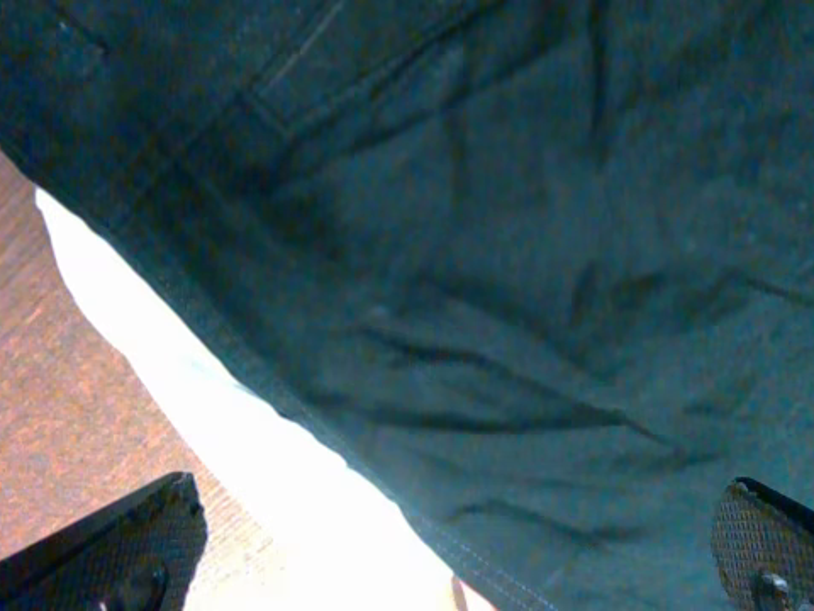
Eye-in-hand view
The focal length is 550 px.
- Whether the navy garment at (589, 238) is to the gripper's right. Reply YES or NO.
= YES
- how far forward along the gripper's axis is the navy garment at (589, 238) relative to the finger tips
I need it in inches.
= 4.3
